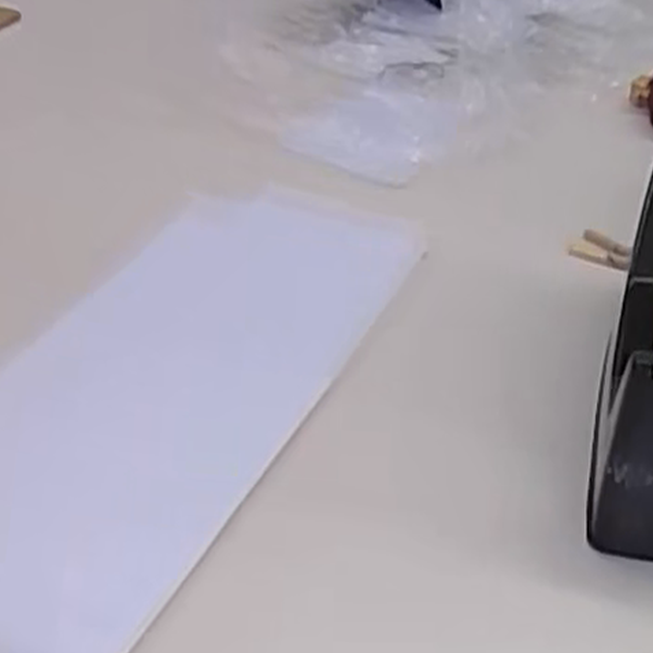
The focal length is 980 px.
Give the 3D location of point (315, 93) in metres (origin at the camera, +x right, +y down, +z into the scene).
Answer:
(-0.005, -0.168, 0.757)

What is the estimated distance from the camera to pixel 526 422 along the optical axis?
44.3cm

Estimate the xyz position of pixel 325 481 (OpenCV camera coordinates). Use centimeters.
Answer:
(0.0, 6.8, 43.2)

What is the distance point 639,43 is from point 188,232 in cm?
41.9

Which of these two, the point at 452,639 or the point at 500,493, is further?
the point at 500,493

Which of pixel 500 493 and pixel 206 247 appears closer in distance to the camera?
pixel 500 493

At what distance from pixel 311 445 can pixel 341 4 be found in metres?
0.492

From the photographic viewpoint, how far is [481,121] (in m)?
0.684

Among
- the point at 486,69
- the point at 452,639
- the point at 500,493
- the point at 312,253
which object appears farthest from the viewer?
the point at 486,69

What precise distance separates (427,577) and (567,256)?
25.6cm

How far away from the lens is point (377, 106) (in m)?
0.713

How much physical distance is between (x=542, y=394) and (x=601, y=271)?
12.7cm

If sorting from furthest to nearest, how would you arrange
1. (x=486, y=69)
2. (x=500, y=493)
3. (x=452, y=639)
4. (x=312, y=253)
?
(x=486, y=69) → (x=312, y=253) → (x=500, y=493) → (x=452, y=639)

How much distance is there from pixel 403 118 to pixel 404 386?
273 millimetres

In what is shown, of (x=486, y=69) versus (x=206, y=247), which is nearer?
(x=206, y=247)

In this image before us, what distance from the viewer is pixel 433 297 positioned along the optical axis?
1.823ft

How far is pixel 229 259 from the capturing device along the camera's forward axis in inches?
22.06

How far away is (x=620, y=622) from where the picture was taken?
360 mm

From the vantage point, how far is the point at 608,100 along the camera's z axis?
2.364 ft

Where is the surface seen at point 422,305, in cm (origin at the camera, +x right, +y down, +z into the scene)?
(5.4, -1.1, 54.8)

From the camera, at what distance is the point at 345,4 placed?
0.835m

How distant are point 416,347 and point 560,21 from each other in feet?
1.447

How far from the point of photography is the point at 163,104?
74.9 cm
